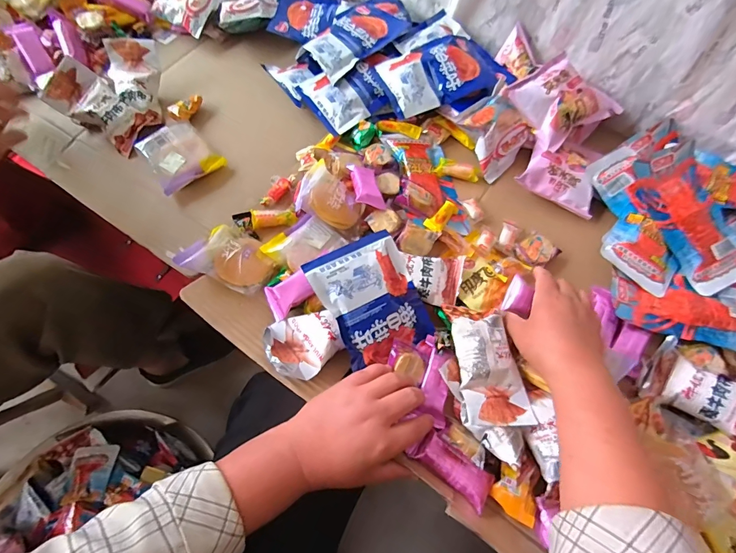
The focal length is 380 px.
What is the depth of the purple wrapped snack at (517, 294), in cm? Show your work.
Endpoints: (527, 277), (514, 314)
Physical span ≈ 4.9 cm
Span in the image = sqrt((527 - 514)^2 + (314 - 277)^2) = 39 px
Distance = focal length * physical span / span in the image = 380 * 4.9 / 39 = 47.7 cm
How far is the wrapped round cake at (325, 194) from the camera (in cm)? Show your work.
Endpoints: (301, 180), (362, 214)
Physical span ≈ 9.5 cm
Span in the image = sqrt((362 - 301)^2 + (214 - 180)^2) = 70 px
Distance = focal length * physical span / span in the image = 380 * 9.5 / 70 = 51.6 cm
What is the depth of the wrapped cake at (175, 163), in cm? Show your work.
Endpoints: (164, 193), (223, 157)
Physical span ≈ 10.5 cm
Span in the image = sqrt((223 - 164)^2 + (193 - 157)^2) = 69 px
Distance = focal length * physical span / span in the image = 380 * 10.5 / 69 = 57.8 cm
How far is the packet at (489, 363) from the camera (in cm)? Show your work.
Endpoints: (468, 317), (504, 426)
Physical span ≈ 12.9 cm
Span in the image = sqrt((504 - 468)^2 + (426 - 317)^2) = 115 px
Distance = focal length * physical span / span in the image = 380 * 12.9 / 115 = 42.6 cm
